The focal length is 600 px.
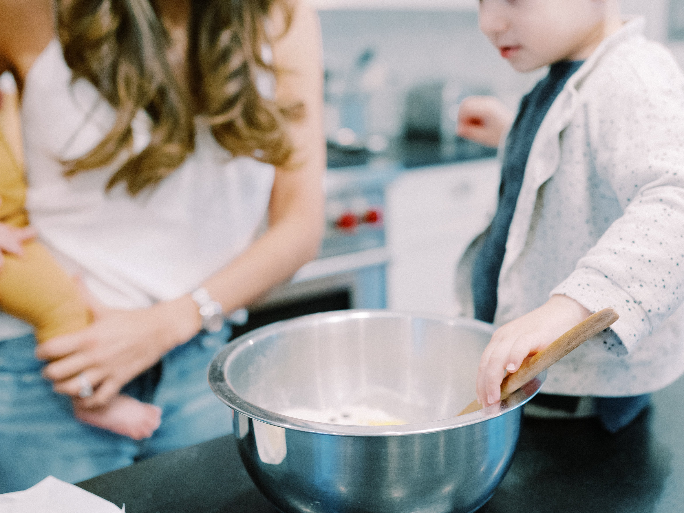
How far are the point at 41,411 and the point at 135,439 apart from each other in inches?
5.0

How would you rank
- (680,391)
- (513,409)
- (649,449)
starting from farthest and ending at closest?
(680,391) → (649,449) → (513,409)

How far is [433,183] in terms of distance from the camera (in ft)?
6.75

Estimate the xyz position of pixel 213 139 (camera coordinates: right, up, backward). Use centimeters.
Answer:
(-19, 17, -89)

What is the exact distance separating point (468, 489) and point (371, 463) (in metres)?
0.08

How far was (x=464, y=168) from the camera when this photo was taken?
7.02 feet

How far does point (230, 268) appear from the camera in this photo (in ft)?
2.86

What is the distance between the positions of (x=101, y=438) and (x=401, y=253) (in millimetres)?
1355

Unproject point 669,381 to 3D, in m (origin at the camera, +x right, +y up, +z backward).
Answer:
(0.34, -0.13, -0.62)

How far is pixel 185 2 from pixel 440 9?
5.93 feet

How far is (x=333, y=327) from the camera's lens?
2.08ft

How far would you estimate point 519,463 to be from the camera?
1.85 feet

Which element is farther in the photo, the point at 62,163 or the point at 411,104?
the point at 411,104

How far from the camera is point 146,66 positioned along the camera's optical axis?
0.81 metres

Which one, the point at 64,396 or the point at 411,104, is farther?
the point at 411,104

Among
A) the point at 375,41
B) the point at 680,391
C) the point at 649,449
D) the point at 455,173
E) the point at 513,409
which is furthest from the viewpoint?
the point at 375,41

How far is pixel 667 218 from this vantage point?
1.57 feet

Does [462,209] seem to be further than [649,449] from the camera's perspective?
Yes

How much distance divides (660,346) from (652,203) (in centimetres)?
19

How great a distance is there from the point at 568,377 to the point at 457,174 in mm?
1569

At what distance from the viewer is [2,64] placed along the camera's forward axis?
82cm

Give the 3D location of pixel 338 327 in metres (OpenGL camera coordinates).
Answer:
(0.00, -0.07, -0.63)

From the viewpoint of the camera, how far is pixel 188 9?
35.2 inches
